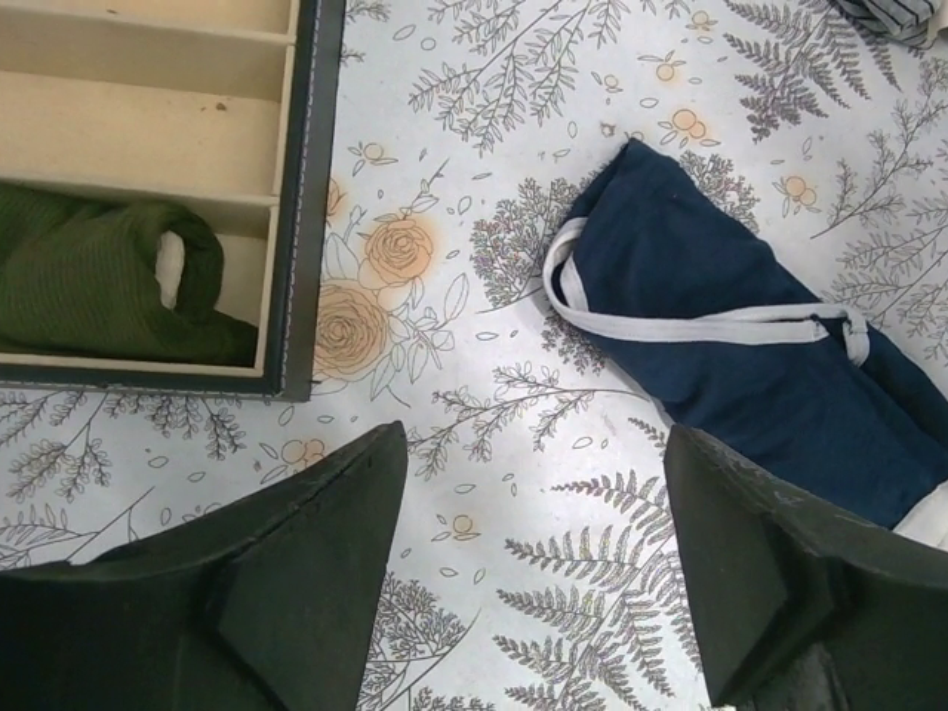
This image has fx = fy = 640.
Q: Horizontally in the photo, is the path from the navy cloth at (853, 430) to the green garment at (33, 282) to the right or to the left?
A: left
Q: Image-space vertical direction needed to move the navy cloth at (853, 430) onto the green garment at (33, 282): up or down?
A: up
